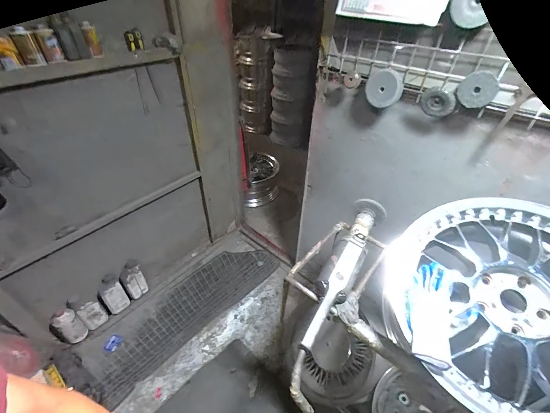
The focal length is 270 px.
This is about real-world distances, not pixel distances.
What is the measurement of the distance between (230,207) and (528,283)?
1725mm

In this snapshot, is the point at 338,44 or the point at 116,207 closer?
the point at 338,44

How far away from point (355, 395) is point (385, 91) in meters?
0.97

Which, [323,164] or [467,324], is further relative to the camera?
[323,164]

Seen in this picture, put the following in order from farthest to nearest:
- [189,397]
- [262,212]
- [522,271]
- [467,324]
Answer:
[262,212] → [189,397] → [522,271] → [467,324]

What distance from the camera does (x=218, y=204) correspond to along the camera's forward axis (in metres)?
2.00

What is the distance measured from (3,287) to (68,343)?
0.39m

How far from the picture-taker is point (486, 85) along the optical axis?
2.114 ft

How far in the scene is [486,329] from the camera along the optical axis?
52.0 cm

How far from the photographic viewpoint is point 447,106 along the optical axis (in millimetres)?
714

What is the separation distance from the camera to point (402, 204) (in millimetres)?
982

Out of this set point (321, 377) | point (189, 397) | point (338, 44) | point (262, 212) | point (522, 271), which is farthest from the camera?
point (262, 212)

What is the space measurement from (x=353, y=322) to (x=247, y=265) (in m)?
1.01

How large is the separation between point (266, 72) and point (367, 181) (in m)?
2.06

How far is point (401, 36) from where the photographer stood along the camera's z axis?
71.5cm

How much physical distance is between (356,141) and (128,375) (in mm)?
1328

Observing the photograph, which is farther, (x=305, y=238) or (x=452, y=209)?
(x=305, y=238)

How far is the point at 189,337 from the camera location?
1290 millimetres

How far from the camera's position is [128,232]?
48.03 inches

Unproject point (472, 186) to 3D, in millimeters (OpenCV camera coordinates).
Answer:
(604, -61, 828)

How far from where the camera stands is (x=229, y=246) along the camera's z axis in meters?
1.68

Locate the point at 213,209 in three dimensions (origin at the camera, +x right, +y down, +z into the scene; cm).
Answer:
(-45.4, 2.3, 199.4)

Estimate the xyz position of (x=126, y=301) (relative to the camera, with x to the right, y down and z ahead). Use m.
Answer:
(-0.715, 0.459, 1.304)
